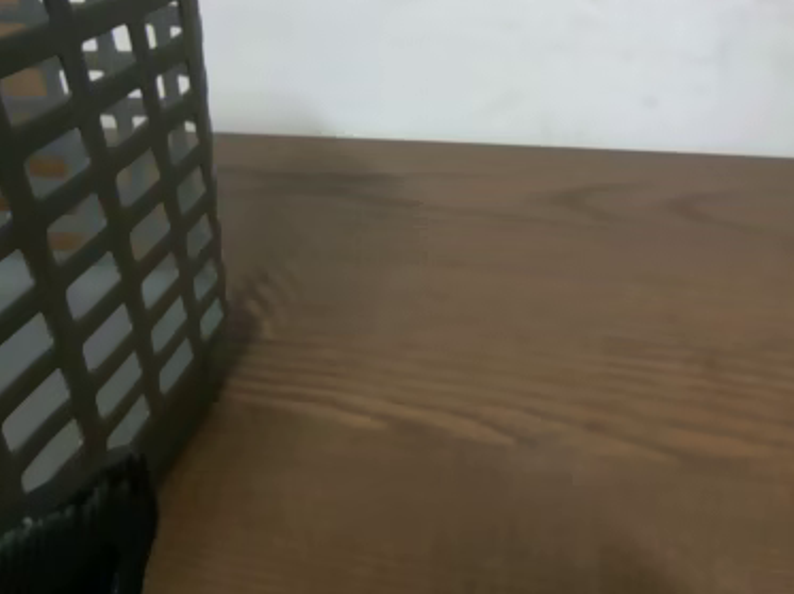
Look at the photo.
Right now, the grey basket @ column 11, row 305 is 0.165 m from the gripper tips.
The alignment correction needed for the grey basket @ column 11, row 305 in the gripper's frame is 0.131 m to the left and 0.029 m down.
